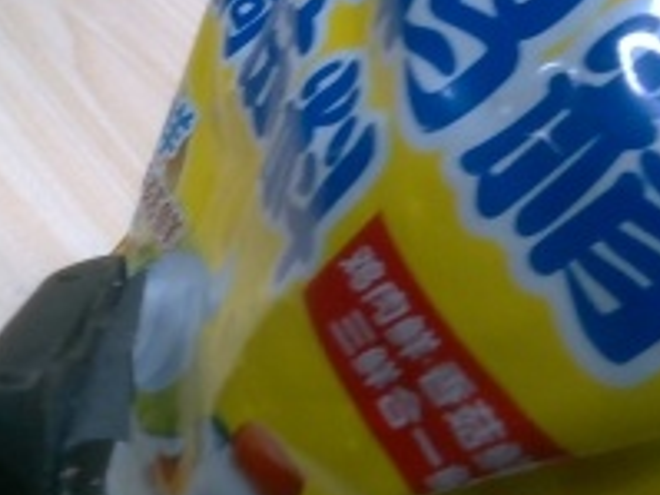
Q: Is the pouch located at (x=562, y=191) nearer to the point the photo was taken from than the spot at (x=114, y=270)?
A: yes
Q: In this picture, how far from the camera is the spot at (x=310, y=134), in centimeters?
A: 6.1 cm
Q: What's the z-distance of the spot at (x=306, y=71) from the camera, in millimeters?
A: 65 mm
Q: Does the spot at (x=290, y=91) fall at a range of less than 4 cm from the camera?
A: no
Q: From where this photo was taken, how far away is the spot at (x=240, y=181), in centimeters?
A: 8.0 cm
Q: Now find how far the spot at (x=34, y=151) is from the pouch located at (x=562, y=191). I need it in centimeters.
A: 21.0 cm
